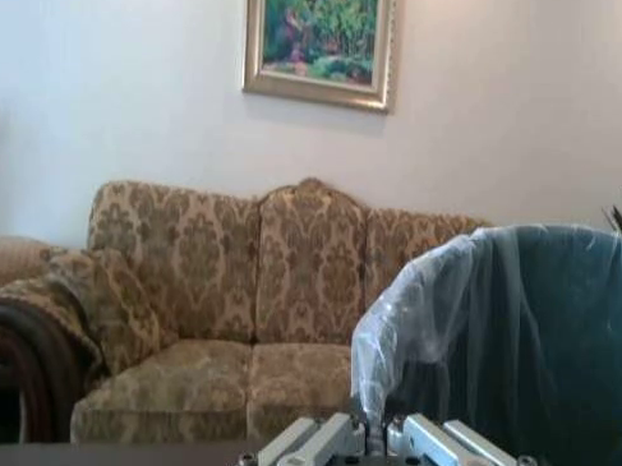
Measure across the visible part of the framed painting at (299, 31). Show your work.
True size: about 80.0 cm
Opposite edges: (247, 29), (394, 36)
Size in the image = sqrt((394 - 247)^2 + (36 - 29)^2) = 147 px
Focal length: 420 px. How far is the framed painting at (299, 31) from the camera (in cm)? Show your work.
Depth = focal length * true size / size in the image = 420 * 80.0 / 147 = 228.6 cm
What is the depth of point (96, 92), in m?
2.094
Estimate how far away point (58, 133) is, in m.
2.072
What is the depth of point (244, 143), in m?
2.261
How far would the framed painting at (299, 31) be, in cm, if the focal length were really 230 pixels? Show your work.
Depth = focal length * true size / size in the image = 230 * 80.0 / 147 = 125.2 cm
